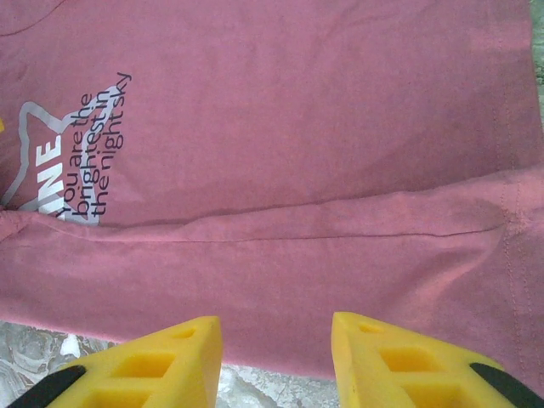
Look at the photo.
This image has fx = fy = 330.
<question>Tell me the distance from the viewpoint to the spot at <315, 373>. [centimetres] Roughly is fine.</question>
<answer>19 cm</answer>
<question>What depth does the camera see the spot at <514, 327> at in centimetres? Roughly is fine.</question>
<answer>16 cm</answer>
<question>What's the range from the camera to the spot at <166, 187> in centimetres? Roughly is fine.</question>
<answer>26 cm</answer>
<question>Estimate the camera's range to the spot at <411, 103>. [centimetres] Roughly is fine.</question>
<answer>21 cm</answer>
